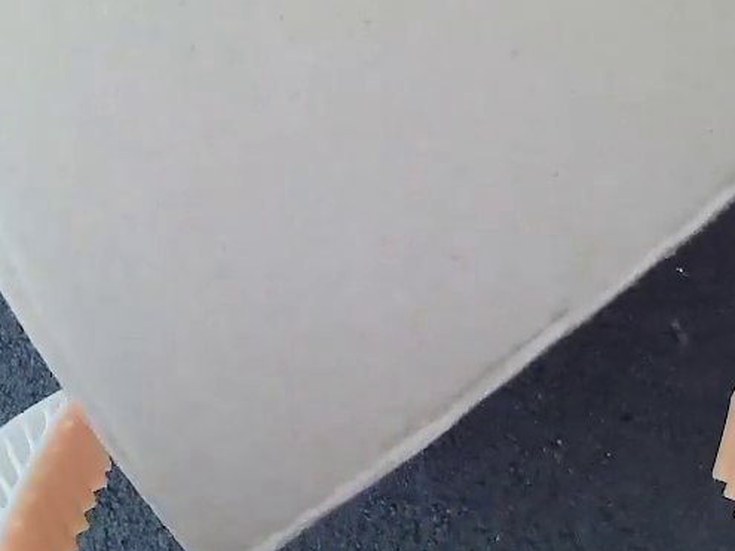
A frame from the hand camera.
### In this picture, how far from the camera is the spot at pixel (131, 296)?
0.096 metres

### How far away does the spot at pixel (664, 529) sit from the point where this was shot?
0.168 metres

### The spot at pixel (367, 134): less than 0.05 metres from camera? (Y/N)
N

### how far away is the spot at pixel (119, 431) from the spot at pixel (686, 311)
0.127 metres

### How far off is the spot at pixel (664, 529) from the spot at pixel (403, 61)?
0.128 metres

